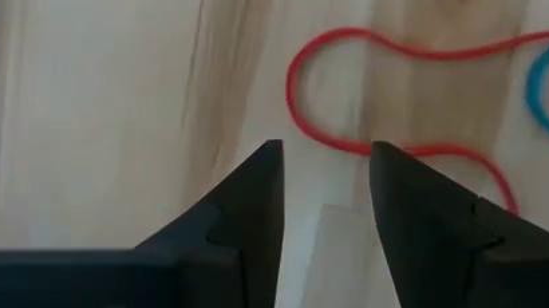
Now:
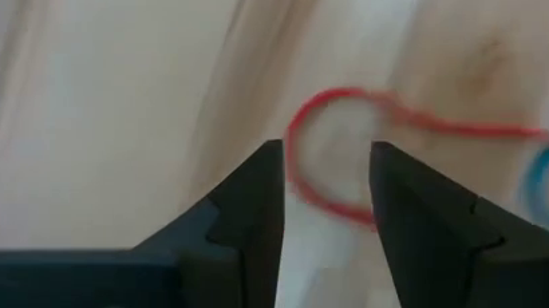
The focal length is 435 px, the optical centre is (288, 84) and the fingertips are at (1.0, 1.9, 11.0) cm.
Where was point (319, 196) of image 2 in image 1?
[320, 134]
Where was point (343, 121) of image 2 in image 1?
[335, 60]
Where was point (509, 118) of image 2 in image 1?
[499, 33]
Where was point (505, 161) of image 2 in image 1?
[500, 73]
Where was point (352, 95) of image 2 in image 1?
[341, 36]
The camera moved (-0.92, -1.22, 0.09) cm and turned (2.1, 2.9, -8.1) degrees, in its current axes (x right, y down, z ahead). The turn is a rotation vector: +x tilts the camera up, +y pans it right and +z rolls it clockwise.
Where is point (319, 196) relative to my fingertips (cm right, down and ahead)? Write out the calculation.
In image 1: (320, 134)
Lens distortion: small
Without the rotation = (320, 134) rotated by (-2.1, -2.9, 8.1) degrees = (290, 153)
Parallax in y = 153 - 196 = -43 px
Pixels from centre = 153 - 84 = 69 px
Depth = (focal length * move down - pixels from centre * move ahead) / parallax = (435 * (-1.22) - 69 * 0.09) / (-43) = (-530.7 - 6.21) / (-43) = -536.91 / (-43) = 12.5 cm
Right of the camera = (x - centre x) * depth / focal length = (319 - 288) * 12.5 / 435 = 0.9 cm
Down from the camera = (y - centre y) * depth / focal length = (196 - 84) * 12.5 / 435 = 3.2 cm
From the fingertips = (right, down, depth) - fingertips = (0.9, 3.2, 12.5) - (1.0, 1.9, 11.0) = (-0.1, 1.3, 1.5) cm
Is that point where the fingertips would close? maybe
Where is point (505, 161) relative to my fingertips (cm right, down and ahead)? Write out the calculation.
In image 1: (500, 73)
Lens distortion: small
Without the rotation = (500, 73) rotated by (-2.1, -2.9, 8.1) degrees = (472, 117)
Parallax in y = 117 - 161 = -44 px
Pixels from centre = 117 - 84 = 33 px
Depth = (focal length * move down - pixels from centre * move ahead) / parallax = (435 * (-1.22) - 33 * 0.09) / (-44) = (-530.7 - 2.97) / (-44) = -533.67 / (-44) = 12.1 cm
Right of the camera = (x - centre x) * depth / focal length = (505 - 288) * 12.1 / 435 = 6.0 cm
Down from the camera = (y - centre y) * depth / focal length = (161 - 84) * 12.1 / 435 = 2.1 cm
From the fingertips = (right, down, depth) - fingertips = (6.0, 2.1, 12.1) - (1.0, 1.9, 11.0) = (5.0, 0.2, 1.1) cm
Is that point where the fingertips would close? no
